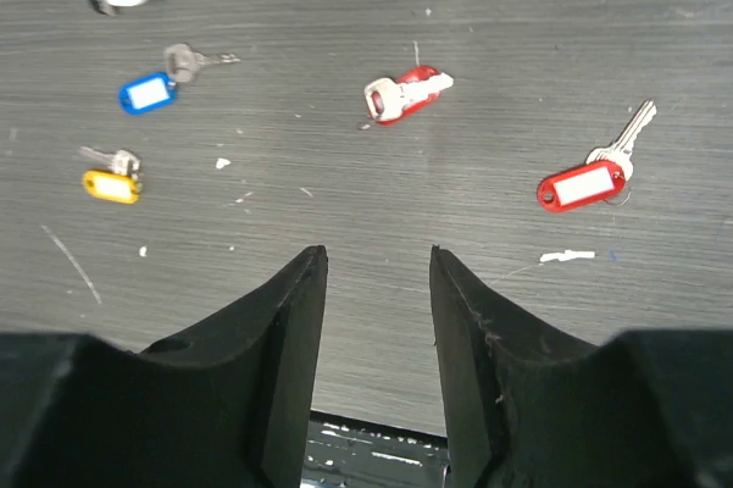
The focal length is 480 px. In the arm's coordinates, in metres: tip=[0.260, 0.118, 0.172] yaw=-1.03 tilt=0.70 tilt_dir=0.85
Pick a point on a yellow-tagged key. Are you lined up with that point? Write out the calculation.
Yellow-tagged key: at (112, 186)
Where the gripper would land if lowered straight down: (443, 178)
Error right in the image ≈ -0.243 m
Error up in the image ≈ -0.014 m
Image right, in the arm's axes = (cos(yaw), sin(yaw)) = (cos(-1.03), sin(-1.03)) = (0.515, -0.857)
Image up, in the arm's axes = (-sin(yaw), cos(yaw)) = (0.857, 0.515)
Move = error right × image right + error up × image up = -0.243 × (0.515, -0.857) + (-0.014) × (0.857, 0.515) = (-0.137, 0.201) m
Goal = tip + move = (0.260, 0.118) + (-0.137, 0.201) = (0.123, 0.319) m
Length of the move = √((-0.137)² + 0.201²) = 0.243 m
Lined up (within 0.02 m)? 0.243 ≥ 0.02, so no
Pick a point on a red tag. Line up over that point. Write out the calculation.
Red tag: at (423, 75)
Where the gripper would land if lowered straight down: (443, 178)
Error right in the image ≈ -0.012 m
Error up in the image ≈ 0.062 m
Image right, in the arm's axes = (cos(yaw), sin(yaw)) = (cos(-1.03), sin(-1.03)) = (0.515, -0.857)
Image up, in the arm's axes = (-sin(yaw), cos(yaw)) = (0.857, 0.515)
Move = error right × image right + error up × image up = -0.012 × (0.515, -0.857) + 0.062 × (0.857, 0.515) = (0.047, 0.042) m
Goal = tip + move = (0.260, 0.118) + (0.047, 0.042) = (0.307, 0.160) m
Length of the move = √(0.047² + 0.042²) = 0.063 m
Lined up before the move (within 0.02 m)? 0.063 ≥ 0.02, so no
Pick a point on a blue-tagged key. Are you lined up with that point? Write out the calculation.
Blue-tagged key: at (146, 94)
Where the gripper would land if lowered straight down: (443, 178)
Error right in the image ≈ -0.203 m
Error up in the image ≈ 0.052 m
Image right, in the arm's axes = (cos(yaw), sin(yaw)) = (cos(-1.03), sin(-1.03)) = (0.515, -0.857)
Image up, in the arm's axes = (-sin(yaw), cos(yaw)) = (0.857, 0.515)
Move = error right × image right + error up × image up = -0.203 × (0.515, -0.857) + 0.052 × (0.857, 0.515) = (-0.060, 0.201) m
Goal = tip + move = (0.260, 0.118) + (-0.060, 0.201) = (0.200, 0.319) m
Length of the move = √((-0.060)² + 0.201²) = 0.210 m
Lined up (within 0.02 m)? 0.210 ≥ 0.02, so no
